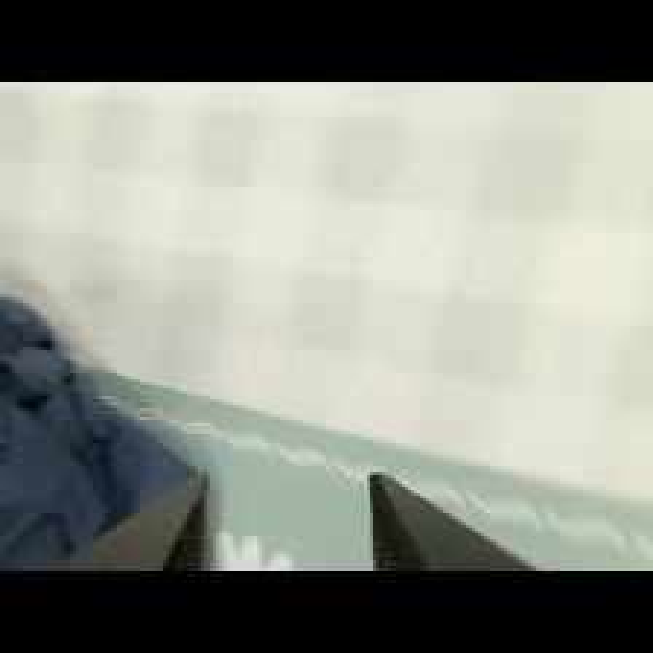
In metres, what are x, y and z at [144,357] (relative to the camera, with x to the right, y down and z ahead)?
(-0.083, -0.003, 0.400)

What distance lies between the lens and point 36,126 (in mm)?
420

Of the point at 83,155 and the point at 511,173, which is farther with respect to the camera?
the point at 83,155

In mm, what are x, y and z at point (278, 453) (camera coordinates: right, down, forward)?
(-3, 49, 364)

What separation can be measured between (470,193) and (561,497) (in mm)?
141

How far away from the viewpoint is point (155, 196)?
0.38 m

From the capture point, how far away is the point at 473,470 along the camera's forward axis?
1.028 ft

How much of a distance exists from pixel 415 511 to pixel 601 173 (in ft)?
0.62

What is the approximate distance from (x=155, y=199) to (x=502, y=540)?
0.848 ft

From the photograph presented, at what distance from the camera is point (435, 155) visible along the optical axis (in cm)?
30.7

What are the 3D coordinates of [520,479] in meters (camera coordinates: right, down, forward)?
(0.108, 0.053, 0.304)

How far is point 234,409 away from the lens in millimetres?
374

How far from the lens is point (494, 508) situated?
311 mm

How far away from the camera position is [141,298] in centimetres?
39.6

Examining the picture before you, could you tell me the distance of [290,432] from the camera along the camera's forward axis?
1.180 ft

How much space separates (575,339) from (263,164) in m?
0.18

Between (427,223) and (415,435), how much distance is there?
102mm

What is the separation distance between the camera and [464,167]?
0.30m

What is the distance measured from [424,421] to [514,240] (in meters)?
0.09
